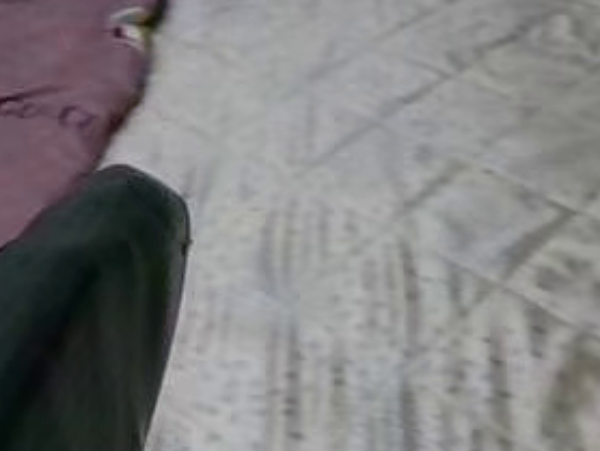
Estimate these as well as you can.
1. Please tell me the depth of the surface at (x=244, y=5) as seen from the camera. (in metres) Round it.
Approximately 0.93 metres
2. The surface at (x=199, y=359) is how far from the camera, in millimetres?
Approximately 575 millimetres
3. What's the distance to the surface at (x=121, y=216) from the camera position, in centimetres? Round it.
Approximately 9 centimetres
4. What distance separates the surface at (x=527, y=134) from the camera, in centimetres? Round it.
Approximately 70 centimetres
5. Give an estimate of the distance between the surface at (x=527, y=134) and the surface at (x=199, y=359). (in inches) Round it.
Approximately 12 inches
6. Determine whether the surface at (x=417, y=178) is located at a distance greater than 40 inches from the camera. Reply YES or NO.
NO
